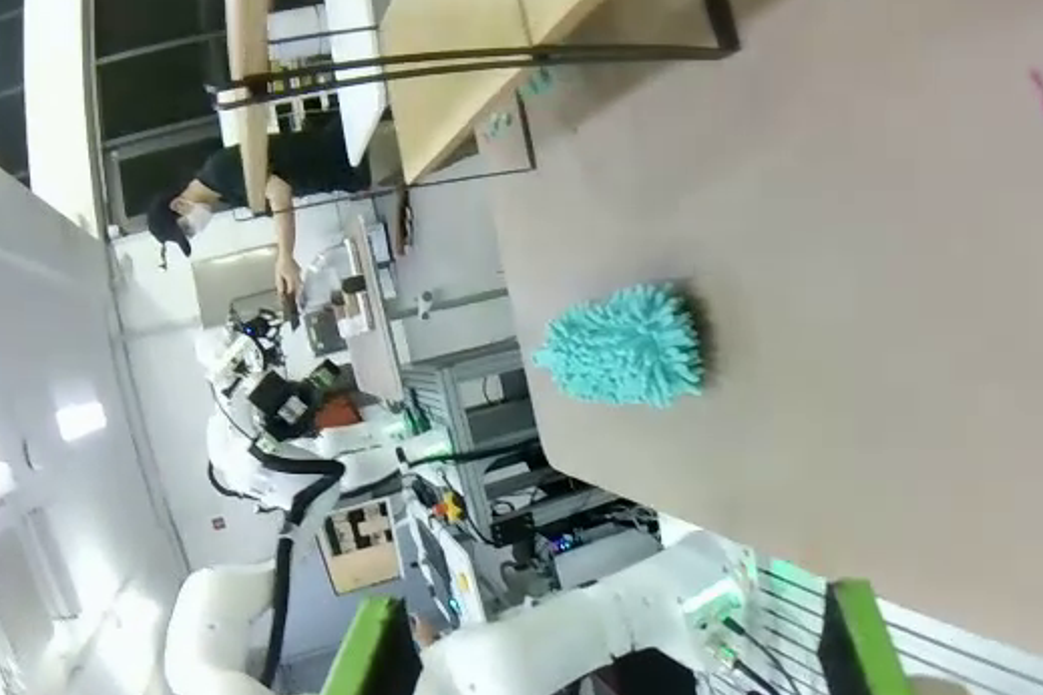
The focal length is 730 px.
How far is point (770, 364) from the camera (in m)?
0.556
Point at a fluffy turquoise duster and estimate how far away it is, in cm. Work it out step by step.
Position in the image: (626, 348)
Endpoints: (599, 301), (635, 401)
Size in the image = sqrt((635 - 599)**2 + (401 - 301)**2) = 106 px
Physical size ~ 10.4 cm
Distance from the camera = focal length * physical size / size in the image = 730 * 10.4 / 106 = 71.6 cm
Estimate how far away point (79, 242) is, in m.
4.626
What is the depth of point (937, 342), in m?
0.402
